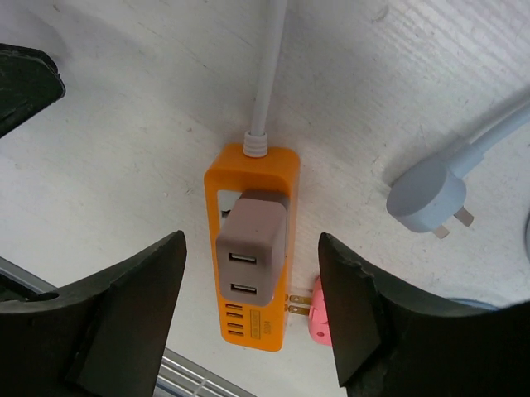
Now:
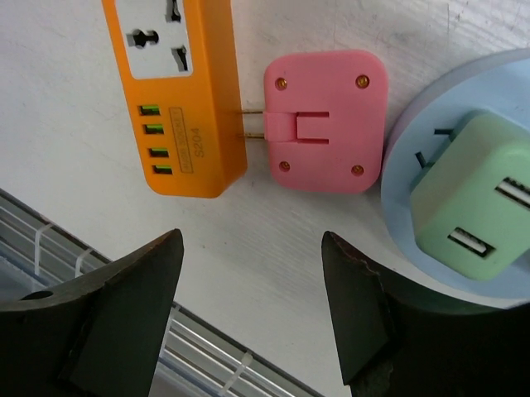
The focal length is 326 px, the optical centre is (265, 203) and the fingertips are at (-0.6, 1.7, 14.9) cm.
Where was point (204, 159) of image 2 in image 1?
[270, 335]
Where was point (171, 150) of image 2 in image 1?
[246, 326]
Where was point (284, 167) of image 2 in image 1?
[320, 334]
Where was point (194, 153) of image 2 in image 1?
[263, 331]
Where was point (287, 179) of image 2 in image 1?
[321, 340]
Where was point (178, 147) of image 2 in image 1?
[252, 327]
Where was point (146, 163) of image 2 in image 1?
[224, 328]
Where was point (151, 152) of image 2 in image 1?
[229, 324]
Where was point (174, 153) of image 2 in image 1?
[248, 328]
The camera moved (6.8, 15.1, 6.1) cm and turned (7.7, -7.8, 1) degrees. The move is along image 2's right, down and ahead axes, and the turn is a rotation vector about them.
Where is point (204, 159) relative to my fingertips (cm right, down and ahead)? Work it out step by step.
Same point in image 1: (270, 335)
Lens distortion: small
Corrected for the turn = (270, 335) rotated by (-7.7, 7.8, -1) degrees = (320, 391)
Shift in y = 391 − 159 = 232 px
Pixels from centre = 391 − 203 = 188 px
Depth = (focal length × move down − pixels from centre × move ahead) / shift = (326 × 15.1 − 188 × 6.1) / 232 = (4922.6 − 1146.8) / 232 = 3775.8 / 232 = 16.3 cm
Right of the camera = (x − centre x) × depth / focal length = (204 − 265) × 16.3 / 326 = -3.1 cm
Down from the camera = (y − centre y) × depth / focal length = (159 − 203) × 16.3 / 326 = -2.2 cm
Offset = (right, down, depth) − fingertips = (-3.1, -2.2, 16.3) − (-0.6, 1.7, 14.9) = (-2.5, -3.9, 1.4) cm
Between the fingers? no
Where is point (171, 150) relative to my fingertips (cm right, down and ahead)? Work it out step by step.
Same point in image 1: (246, 326)
Lens distortion: small
Corrected for the turn = (246, 326) rotated by (-7.7, 7.8, -1) degrees = (293, 379)
Shift in y = 379 − 150 = 229 px
Pixels from centre = 379 − 203 = 176 px
Depth = (focal length × move down − pixels from centre × move ahead) / shift = (326 × 15.1 − 176 × 6.1) / 229 = (4922.6 − 1073.6) / 229 = 3849 / 229 = 16.8 cm
Right of the camera = (x − centre x) × depth / focal length = (171 − 265) × 16.8 / 326 = -4.8 cm
Down from the camera = (y − centre y) × depth / focal length = (150 − 203) × 16.8 / 326 = -2.7 cm
Offset = (right, down, depth) − fingertips = (-4.8, -2.7, 16.8) − (-0.6, 1.7, 14.9) = (-4.2, -4.4, 1.9) cm
Between the fingers? no
